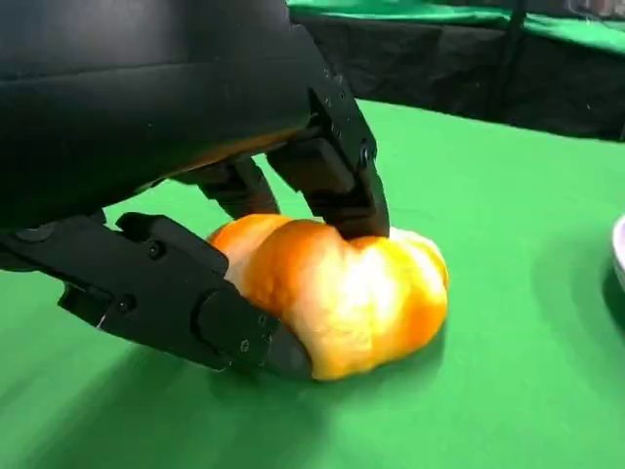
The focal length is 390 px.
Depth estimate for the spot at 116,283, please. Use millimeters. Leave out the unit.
77
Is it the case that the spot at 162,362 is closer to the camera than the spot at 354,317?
nope
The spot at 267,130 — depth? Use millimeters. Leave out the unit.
80
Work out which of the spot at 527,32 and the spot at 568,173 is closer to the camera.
spot at 568,173
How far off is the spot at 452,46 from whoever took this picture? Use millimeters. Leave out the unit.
773
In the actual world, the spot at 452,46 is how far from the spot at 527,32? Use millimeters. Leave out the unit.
135
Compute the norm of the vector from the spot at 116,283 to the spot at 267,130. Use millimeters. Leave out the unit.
44
